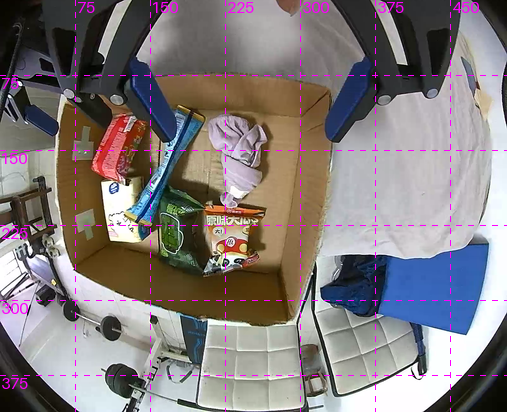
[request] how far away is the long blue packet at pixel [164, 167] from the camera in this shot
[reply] Roughly 20.5cm
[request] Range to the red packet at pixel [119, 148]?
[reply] Roughly 19.0cm
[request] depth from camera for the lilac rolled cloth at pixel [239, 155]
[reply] Roughly 19.6cm
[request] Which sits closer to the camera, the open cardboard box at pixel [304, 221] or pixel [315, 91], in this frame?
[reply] Pixel [315, 91]
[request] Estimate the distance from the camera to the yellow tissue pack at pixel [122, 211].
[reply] Roughly 20.9cm
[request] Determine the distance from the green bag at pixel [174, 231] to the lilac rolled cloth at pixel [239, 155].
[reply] Roughly 11.5cm
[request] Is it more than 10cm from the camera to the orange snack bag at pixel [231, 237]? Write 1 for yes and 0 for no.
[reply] 1
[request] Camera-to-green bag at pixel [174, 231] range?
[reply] Roughly 21.4cm
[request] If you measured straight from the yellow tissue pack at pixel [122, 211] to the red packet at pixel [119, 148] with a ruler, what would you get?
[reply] Roughly 7.9cm
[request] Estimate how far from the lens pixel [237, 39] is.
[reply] Roughly 20.1cm
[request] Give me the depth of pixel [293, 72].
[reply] Roughly 21.1cm
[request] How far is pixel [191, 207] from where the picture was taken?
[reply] Roughly 21.5cm
